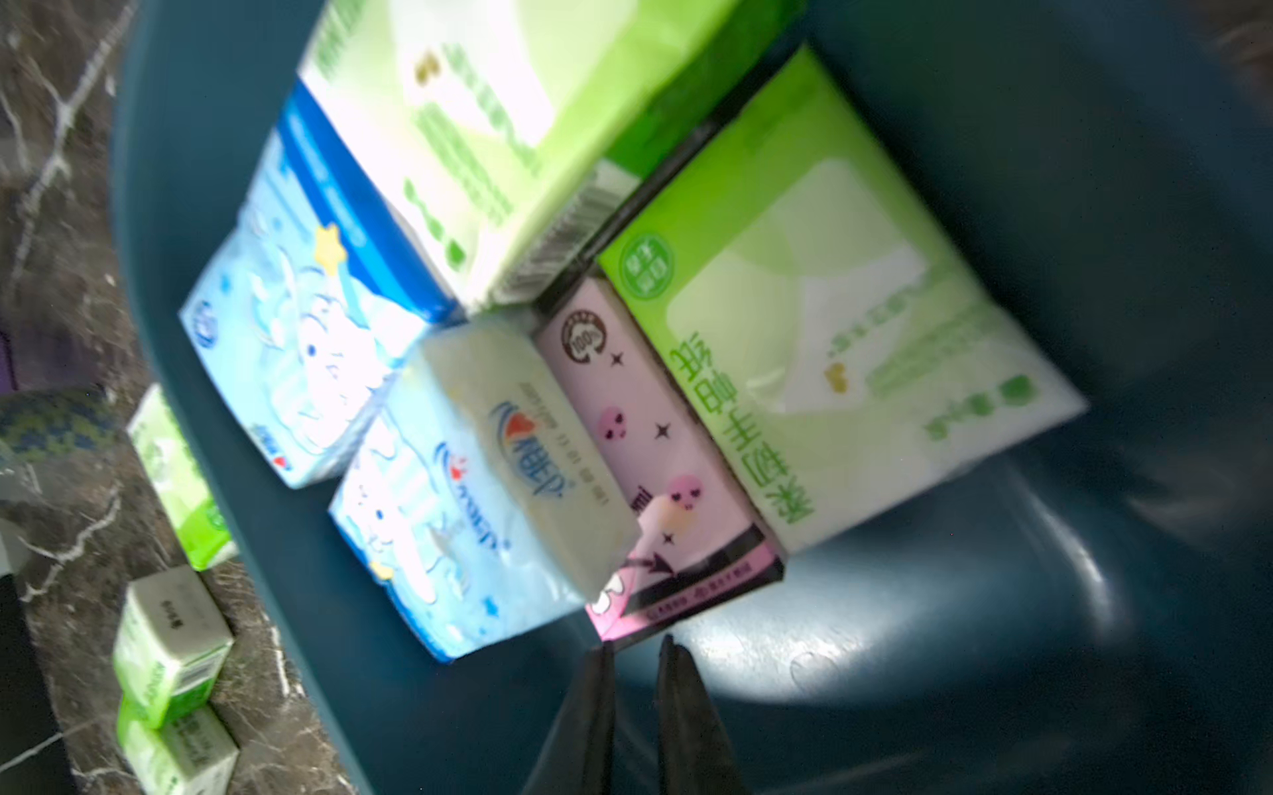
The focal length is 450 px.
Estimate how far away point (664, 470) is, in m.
0.090
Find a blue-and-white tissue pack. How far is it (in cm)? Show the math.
Pixel: (479, 509)
Endpoints: (399, 375), (550, 621)
Size in pixels = √((550 - 399)² + (621 - 375)²) = 289 px
Physical size ≈ 5.1 cm
Depth = focal length × physical size / size in pixels = 450 × 5.1 / 289 = 7.9 cm
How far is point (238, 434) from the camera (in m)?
0.111
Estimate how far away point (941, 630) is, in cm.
10.2
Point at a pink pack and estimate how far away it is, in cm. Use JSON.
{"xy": [709, 553], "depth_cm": 8.9}
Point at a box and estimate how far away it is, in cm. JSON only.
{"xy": [174, 641], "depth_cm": 23.3}
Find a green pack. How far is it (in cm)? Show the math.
Pixel: (850, 366)
Endpoints: (691, 162), (940, 479)
Size in pixels = √((940 - 691)² + (479 - 162)²) = 403 px
Physical size ≈ 6.6 cm
Depth = focal length × physical size / size in pixels = 450 × 6.6 / 403 = 7.4 cm
